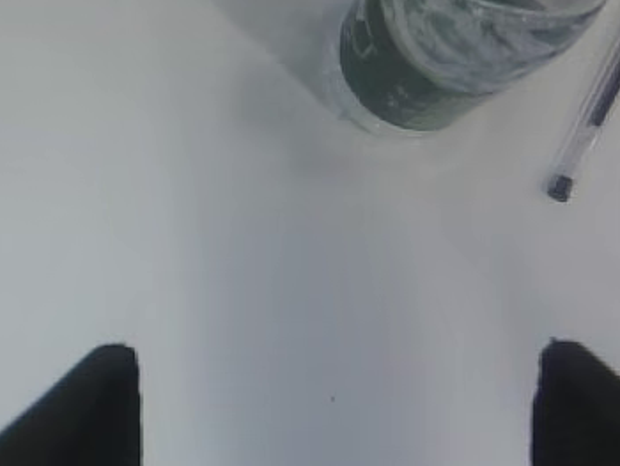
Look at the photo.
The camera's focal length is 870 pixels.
Work out whether the surface at (89, 93) or the point near (465, 27) is the more distant one.
the surface at (89, 93)

Between the point near (465, 27) and the surface at (346, 367), how far is it? Round it.
around 15 cm

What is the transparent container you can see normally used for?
It is normally used for holding liquid, such as water.

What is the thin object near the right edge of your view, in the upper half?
A pen

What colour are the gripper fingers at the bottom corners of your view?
Black

